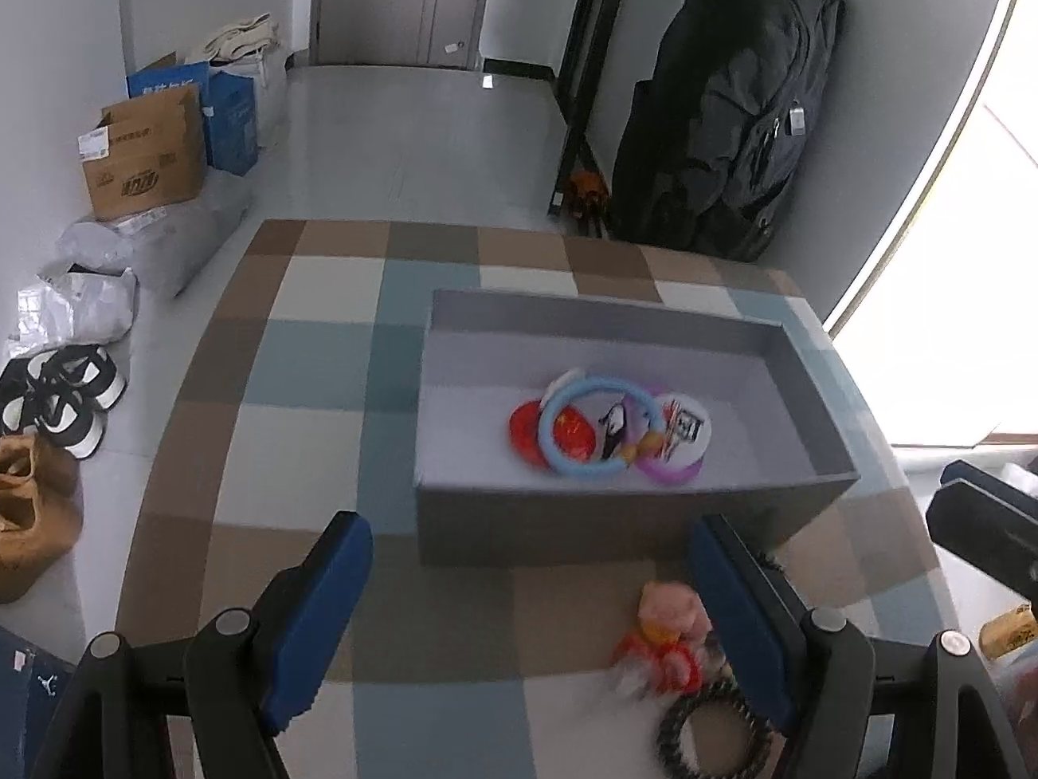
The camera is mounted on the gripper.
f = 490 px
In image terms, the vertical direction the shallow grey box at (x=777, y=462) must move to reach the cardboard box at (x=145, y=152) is up.
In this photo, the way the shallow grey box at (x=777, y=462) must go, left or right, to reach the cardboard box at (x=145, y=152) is left.
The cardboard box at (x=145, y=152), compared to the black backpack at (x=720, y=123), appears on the left side in the image.
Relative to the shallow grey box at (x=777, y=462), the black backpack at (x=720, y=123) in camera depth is farther.
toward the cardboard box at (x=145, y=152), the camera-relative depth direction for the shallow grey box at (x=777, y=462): farther
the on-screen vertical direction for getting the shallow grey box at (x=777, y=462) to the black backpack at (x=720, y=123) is up
